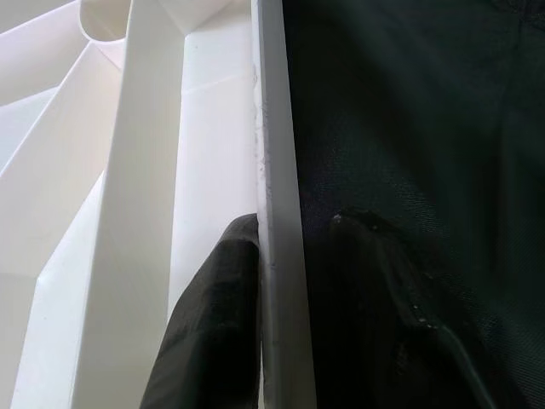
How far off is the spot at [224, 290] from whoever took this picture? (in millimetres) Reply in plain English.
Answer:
63 mm, roughly.
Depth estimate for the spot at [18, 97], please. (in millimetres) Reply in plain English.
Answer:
Looks like 213 mm.
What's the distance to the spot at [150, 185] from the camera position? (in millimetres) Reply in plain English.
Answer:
Close to 138 mm.
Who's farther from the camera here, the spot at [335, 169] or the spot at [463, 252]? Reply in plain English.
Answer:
That would be the spot at [335, 169].
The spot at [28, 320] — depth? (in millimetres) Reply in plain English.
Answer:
It's about 158 mm away.
